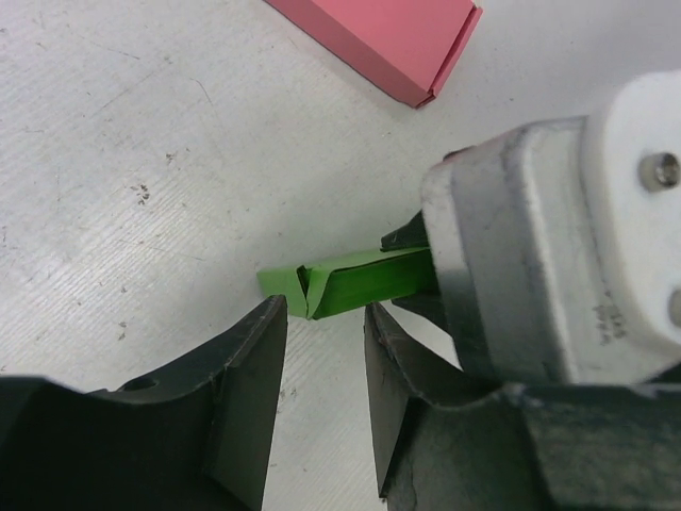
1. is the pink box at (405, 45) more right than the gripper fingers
yep
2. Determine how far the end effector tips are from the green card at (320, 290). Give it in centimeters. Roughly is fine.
3 cm
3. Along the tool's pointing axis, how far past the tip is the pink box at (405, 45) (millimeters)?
199 mm
